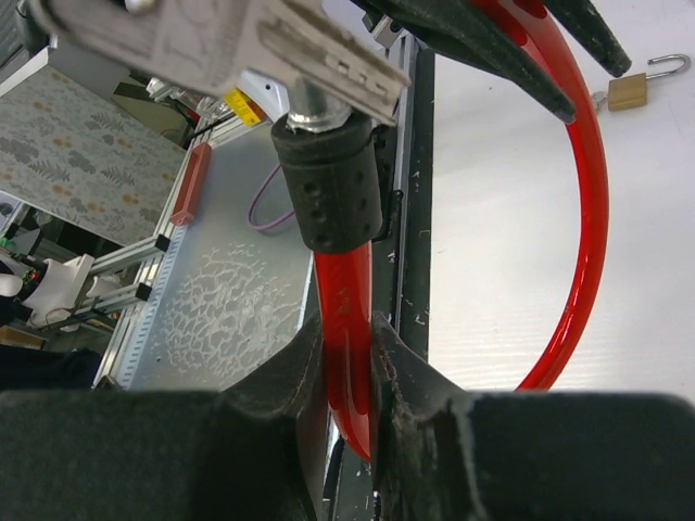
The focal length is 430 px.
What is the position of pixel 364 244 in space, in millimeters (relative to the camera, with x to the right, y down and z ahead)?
(3, -5, 100)

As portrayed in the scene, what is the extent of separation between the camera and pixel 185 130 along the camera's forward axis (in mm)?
2712

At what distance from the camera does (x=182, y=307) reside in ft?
2.276

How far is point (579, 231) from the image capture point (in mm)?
386

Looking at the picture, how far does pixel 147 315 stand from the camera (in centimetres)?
74.6

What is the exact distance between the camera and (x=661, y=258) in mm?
337

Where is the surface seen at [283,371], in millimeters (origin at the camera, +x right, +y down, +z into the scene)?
(-14, 22, 90)

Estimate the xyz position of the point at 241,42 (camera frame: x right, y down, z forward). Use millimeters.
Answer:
(-17, -35, 67)

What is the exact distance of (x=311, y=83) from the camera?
0.246 feet

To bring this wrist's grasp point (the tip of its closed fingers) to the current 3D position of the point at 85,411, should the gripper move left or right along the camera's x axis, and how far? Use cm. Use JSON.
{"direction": "left", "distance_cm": 2.1}

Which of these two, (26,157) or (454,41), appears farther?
(26,157)

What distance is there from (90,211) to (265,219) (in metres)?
1.756

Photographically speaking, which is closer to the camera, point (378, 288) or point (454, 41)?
point (454, 41)

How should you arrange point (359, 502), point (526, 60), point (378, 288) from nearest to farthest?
point (526, 60), point (359, 502), point (378, 288)

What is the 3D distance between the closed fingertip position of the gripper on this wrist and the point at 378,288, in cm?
33.8

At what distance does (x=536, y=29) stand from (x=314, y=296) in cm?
43.5

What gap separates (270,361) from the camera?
9.5cm

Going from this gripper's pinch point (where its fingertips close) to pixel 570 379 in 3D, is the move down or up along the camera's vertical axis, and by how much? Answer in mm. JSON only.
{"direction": "down", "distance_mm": 71}

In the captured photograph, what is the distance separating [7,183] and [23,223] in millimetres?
178

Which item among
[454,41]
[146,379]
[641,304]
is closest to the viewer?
[454,41]

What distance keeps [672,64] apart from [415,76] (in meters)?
0.336

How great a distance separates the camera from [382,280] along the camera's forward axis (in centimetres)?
48.8

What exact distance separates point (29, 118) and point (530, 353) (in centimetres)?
240.2

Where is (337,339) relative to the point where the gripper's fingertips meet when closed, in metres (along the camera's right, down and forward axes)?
(-0.003, 0.001, -0.035)

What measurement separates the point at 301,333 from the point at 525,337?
0.997 ft

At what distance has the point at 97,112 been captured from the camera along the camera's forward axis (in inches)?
86.07

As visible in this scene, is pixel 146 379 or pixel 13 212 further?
pixel 13 212
